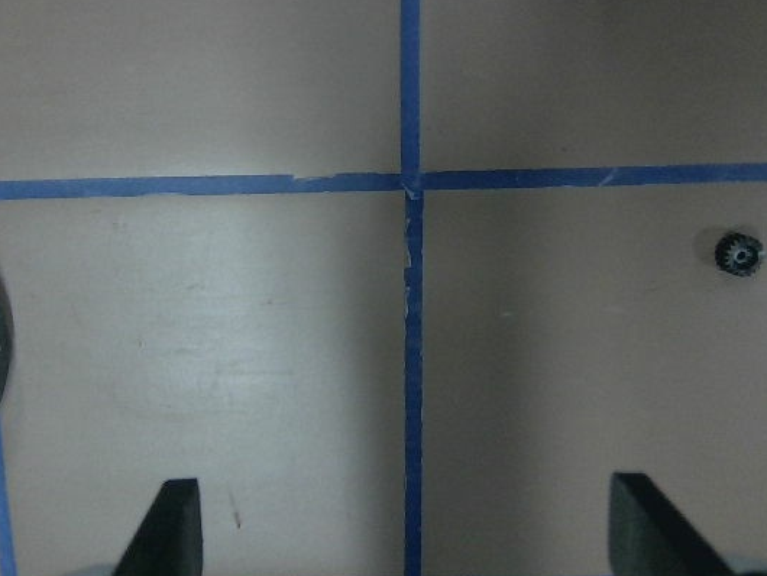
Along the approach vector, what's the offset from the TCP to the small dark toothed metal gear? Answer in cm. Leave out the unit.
20.4
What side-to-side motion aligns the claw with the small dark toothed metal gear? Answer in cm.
19.4 right
